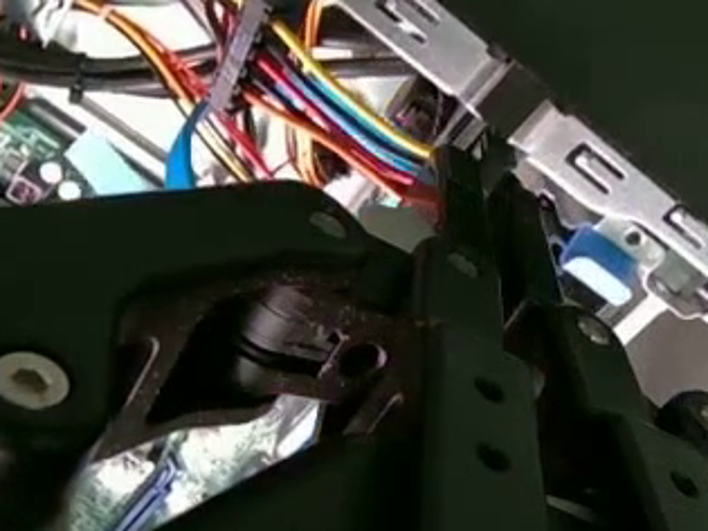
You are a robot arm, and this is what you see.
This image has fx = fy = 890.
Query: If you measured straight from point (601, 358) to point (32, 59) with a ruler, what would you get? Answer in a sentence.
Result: My estimate is 222 mm.
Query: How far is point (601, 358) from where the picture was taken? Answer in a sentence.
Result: That's 118 mm.
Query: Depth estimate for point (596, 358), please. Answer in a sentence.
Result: Point (596, 358) sits about 118 mm away.
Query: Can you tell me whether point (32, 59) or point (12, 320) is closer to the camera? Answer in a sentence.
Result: I'd say point (12, 320).
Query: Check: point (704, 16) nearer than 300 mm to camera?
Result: yes
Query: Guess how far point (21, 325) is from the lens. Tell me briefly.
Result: 77 mm or so.
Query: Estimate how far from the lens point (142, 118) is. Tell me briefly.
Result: Close to 349 mm.
